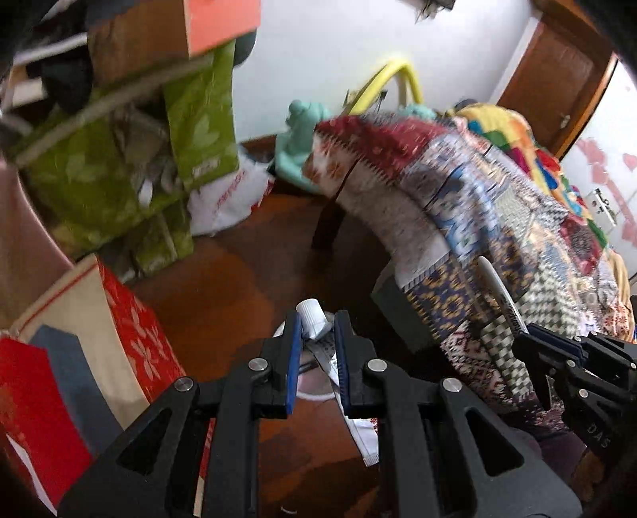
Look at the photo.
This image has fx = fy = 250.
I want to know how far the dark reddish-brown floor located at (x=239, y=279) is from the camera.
71.6 cm
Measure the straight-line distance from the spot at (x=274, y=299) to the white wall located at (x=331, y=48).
103.0 cm
